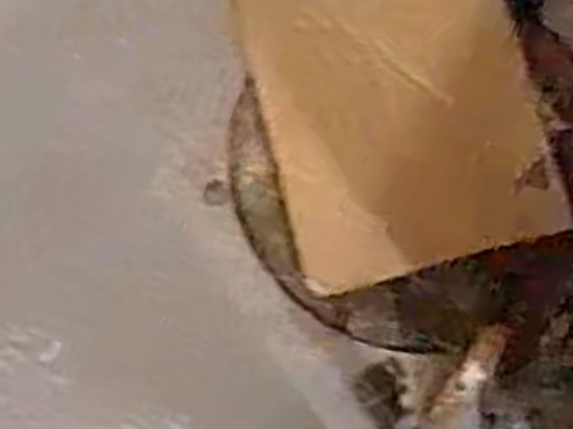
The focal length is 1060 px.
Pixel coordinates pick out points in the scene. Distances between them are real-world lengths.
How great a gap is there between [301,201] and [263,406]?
10.0 centimetres

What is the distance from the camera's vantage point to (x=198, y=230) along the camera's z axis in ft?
1.695

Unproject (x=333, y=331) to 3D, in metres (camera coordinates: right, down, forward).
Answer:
(0.023, 0.057, 0.511)

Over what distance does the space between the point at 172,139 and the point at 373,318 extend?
0.432 ft

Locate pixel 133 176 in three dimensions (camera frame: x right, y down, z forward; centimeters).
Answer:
(-7.5, -1.8, 52.1)

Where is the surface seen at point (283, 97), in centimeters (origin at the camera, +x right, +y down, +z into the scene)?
(-0.2, -5.9, 52.9)

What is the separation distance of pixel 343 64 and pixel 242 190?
8.2 cm

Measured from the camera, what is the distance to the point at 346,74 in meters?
0.532

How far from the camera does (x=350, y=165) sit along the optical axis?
524 millimetres

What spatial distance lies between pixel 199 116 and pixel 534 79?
16.9 centimetres

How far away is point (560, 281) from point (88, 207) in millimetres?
231

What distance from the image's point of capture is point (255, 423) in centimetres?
50.2

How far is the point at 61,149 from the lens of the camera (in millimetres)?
524

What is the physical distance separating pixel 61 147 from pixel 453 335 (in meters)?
0.211

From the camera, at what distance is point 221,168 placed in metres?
0.521

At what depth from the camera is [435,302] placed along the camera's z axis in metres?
0.512

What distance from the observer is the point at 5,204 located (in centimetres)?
52.1

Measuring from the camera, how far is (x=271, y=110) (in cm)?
52.8
